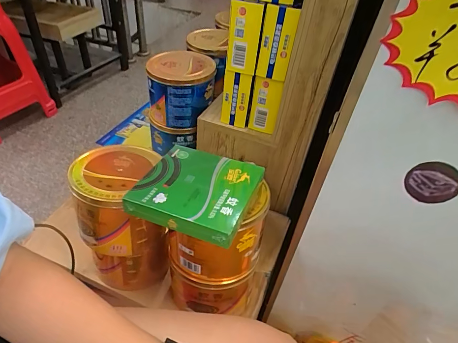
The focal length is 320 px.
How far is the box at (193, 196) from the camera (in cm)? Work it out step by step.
Edge pixels: (127, 192), (237, 231)
Real size ≈ 14.5 cm
Apparent size = √((237 − 127)² + (231 − 192)²) = 117 px
Distance = focal length × real size / apparent size = 320 × 14.5 / 117 = 39.7 cm
